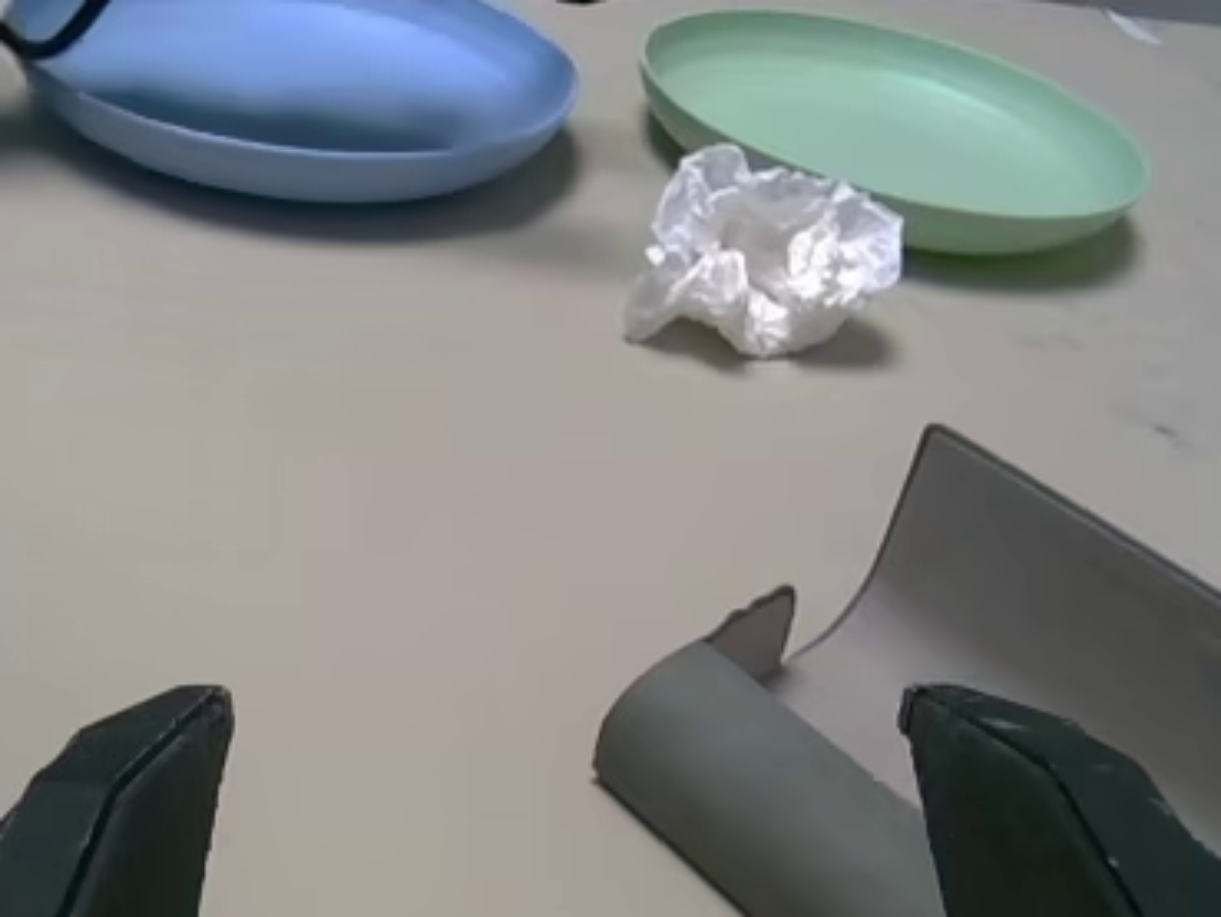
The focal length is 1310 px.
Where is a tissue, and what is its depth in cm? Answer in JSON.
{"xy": [762, 256], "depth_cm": 37.8}
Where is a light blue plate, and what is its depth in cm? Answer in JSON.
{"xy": [239, 74], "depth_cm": 47.1}
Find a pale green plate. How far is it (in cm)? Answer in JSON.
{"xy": [984, 150], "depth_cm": 51.8}
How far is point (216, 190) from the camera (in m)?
0.41
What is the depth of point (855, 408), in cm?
36.6
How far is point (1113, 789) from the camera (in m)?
0.10
